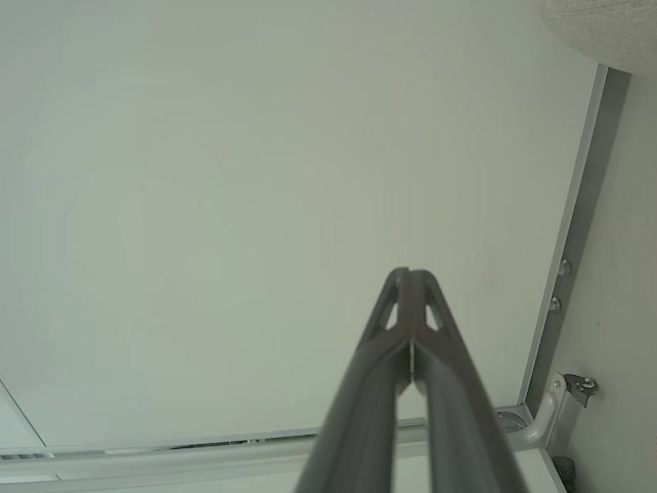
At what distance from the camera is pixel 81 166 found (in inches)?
27.99

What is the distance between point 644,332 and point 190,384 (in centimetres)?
96.0

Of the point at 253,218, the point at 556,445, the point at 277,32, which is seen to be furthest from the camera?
the point at 556,445

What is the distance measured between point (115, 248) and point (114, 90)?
275 millimetres

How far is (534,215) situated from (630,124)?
0.237 m

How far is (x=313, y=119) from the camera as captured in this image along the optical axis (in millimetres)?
664

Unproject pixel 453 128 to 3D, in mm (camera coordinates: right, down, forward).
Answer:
(213, -202, 645)

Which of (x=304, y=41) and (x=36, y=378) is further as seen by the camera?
(x=36, y=378)

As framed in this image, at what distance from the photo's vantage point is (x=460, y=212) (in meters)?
0.709

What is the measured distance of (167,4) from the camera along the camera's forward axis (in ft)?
2.007

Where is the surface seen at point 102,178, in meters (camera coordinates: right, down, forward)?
(-0.370, -0.112, 0.719)

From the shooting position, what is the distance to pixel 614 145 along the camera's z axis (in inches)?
26.65

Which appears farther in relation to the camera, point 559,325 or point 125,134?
point 559,325

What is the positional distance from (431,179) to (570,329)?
1.719 feet

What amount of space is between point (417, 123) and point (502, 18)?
196 millimetres

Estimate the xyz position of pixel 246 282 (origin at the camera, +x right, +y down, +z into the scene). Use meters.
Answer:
(-0.159, 0.072, 0.798)

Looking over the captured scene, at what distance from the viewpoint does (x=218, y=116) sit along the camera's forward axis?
67.4 cm

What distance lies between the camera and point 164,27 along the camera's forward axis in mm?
625

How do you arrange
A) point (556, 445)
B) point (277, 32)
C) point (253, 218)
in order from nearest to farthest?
point (277, 32) < point (253, 218) < point (556, 445)

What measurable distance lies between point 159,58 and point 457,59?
1.484 feet

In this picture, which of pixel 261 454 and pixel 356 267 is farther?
pixel 261 454

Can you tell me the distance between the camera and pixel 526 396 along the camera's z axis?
0.926m

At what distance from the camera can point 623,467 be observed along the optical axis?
2.024 feet
